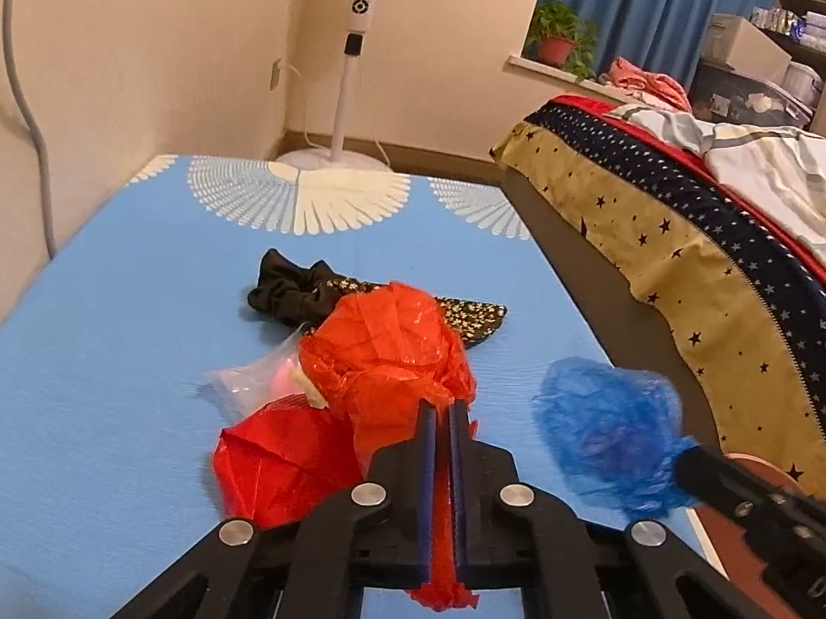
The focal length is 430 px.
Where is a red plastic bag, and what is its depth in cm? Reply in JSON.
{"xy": [387, 351], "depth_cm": 15.4}
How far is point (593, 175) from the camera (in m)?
0.74
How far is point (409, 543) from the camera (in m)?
0.07
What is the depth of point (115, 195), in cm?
32.4
